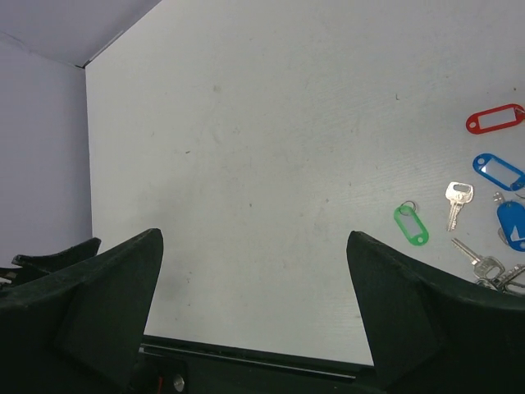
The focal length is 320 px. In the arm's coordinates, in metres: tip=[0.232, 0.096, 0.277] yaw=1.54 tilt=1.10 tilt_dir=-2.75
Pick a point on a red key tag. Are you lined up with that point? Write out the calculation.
Red key tag: pixel (509, 115)
Going straight down, the gripper lands at: (408, 228)
Gap right in the image ~ 0.098 m
Gap up in the image ~ 0.113 m
Image right, in the arm's axes = (cos(yaw), sin(yaw)) = (cos(1.54), sin(1.54)) = (0.031, 1.000)
Image up, in the arm's axes = (-sin(yaw), cos(yaw)) = (-1.000, 0.031)
Move = gap right * image right + gap up * image up = 0.098 * (0.031, 1.000) + 0.113 * (-1.000, 0.031) = (-0.110, 0.102) m
Target = tip + move = (0.232, 0.096) + (-0.110, 0.102) = (0.122, 0.198) m
Length of the move = sqrt((-0.110)**2 + 0.102**2) = 0.150 m
Lined up (within 0.02 m)? 0.150 >= 0.02, so no
